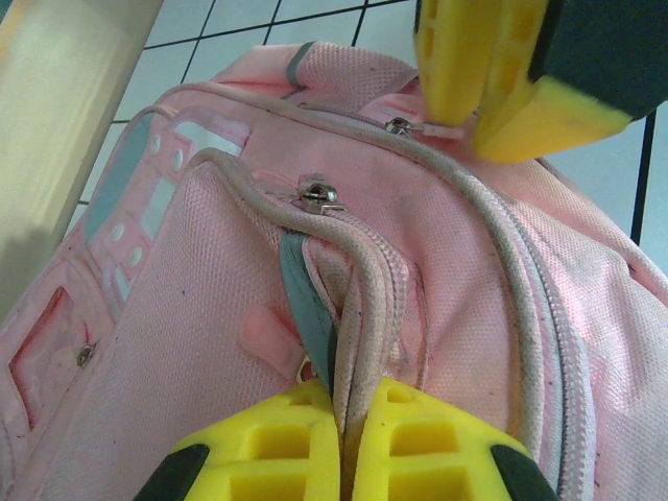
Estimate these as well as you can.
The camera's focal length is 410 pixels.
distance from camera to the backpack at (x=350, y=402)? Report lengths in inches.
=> 3.0 inches
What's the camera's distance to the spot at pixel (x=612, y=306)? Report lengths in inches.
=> 4.6 inches
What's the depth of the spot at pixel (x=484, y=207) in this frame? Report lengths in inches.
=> 4.4 inches
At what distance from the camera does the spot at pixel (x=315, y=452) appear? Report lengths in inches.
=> 2.5 inches
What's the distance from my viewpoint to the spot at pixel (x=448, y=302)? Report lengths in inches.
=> 4.2 inches
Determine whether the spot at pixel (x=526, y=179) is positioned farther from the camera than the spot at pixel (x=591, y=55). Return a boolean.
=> true
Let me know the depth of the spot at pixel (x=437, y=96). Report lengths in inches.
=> 6.1 inches
